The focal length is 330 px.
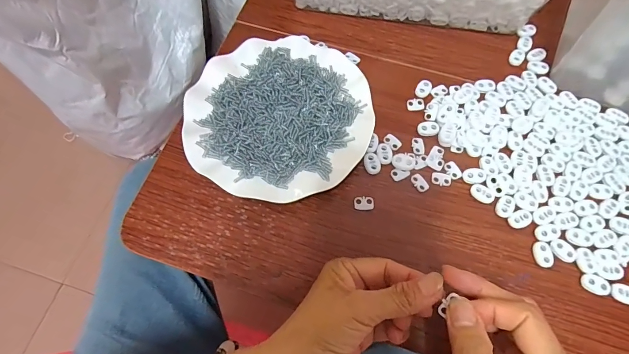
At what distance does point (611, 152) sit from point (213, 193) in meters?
0.401

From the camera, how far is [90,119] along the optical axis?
0.594m

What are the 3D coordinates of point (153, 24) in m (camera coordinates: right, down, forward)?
(-0.314, -0.298, 0.651)

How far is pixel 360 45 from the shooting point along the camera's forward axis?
0.401m

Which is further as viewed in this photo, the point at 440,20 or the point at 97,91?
the point at 97,91

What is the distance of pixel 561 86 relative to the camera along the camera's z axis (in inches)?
14.44

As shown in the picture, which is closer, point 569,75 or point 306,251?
point 306,251

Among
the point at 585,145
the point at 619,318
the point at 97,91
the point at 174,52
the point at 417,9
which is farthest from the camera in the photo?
the point at 174,52

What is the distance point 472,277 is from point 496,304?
2.5 centimetres

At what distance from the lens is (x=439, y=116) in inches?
13.84

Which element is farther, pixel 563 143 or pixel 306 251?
pixel 563 143

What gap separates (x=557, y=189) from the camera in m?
0.323

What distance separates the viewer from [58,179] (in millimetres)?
747

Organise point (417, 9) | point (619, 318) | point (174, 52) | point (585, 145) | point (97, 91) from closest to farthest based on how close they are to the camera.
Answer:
point (619, 318) < point (585, 145) < point (417, 9) < point (97, 91) < point (174, 52)

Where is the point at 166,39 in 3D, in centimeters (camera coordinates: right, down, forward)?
(-29.9, -27.8, 67.1)

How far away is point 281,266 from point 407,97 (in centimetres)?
22.4

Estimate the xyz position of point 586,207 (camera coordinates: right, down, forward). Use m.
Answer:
(0.258, 0.029, 0.316)

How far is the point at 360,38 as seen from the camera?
1.332ft

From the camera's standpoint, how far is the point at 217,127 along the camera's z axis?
1.090 feet

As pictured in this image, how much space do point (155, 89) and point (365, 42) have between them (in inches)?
18.31

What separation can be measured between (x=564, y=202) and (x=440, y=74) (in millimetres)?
180

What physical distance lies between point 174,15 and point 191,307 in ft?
1.843

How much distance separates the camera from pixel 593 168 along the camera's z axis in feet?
1.087
